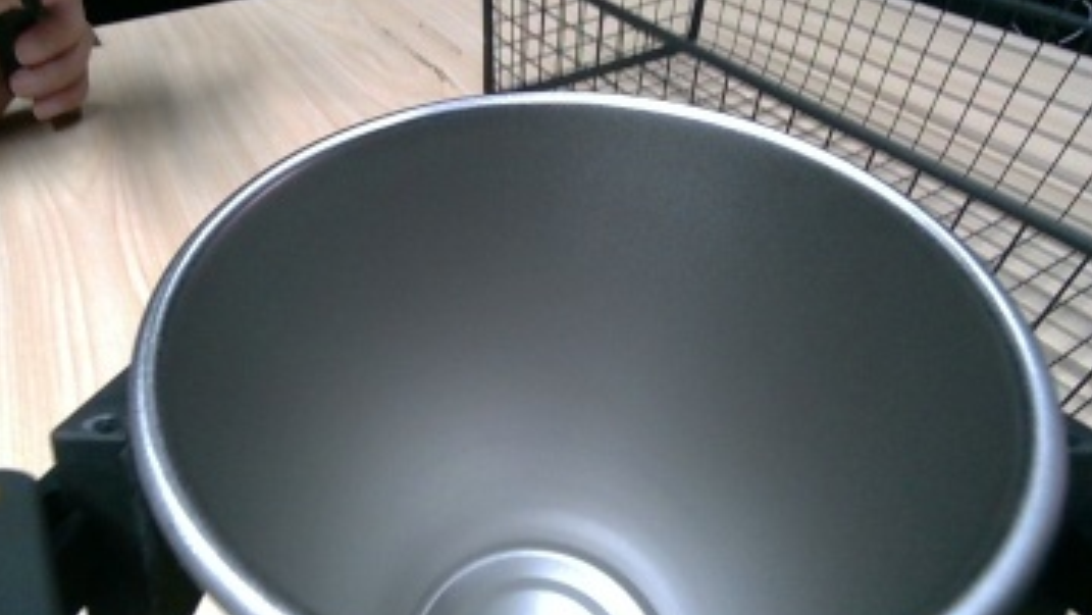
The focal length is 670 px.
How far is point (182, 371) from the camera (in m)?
0.064
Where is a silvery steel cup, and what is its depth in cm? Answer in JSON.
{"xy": [591, 374], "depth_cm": 10.7}
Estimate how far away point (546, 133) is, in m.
0.089
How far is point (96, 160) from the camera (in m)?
0.321
